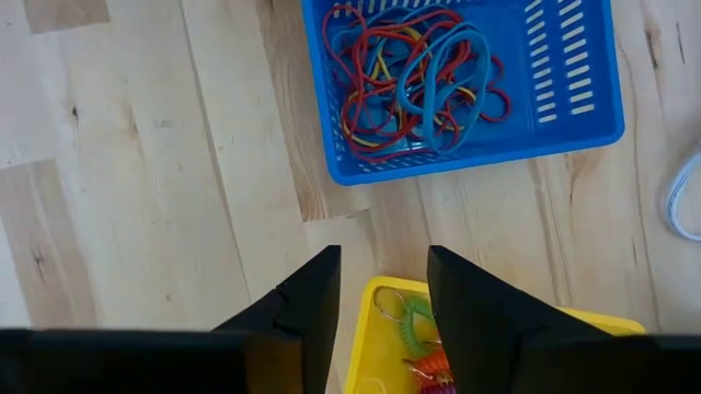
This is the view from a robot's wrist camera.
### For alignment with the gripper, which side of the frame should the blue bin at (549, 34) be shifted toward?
left

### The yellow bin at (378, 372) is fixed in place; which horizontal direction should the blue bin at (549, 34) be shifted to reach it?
left

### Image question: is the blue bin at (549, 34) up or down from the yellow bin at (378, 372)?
up

